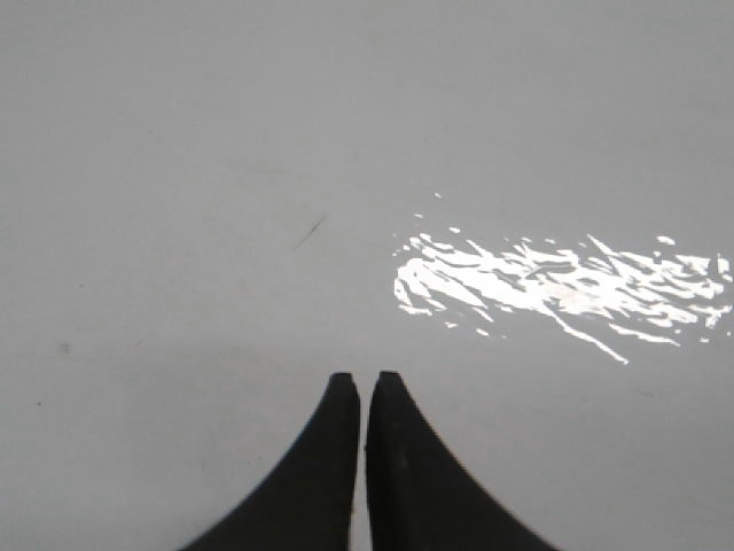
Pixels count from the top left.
I'd like the distance from the camera to pixel [104, 292]. Give it in centimeters. A rough figure will do. Just the number.
19
depth from camera for pixel [134, 270]
Give it in centimeters. A rough figure will do. Just the number.
20
Quick one: depth of pixel [560, 361] (centimeters)? A rough figure will do. Just the number.
18
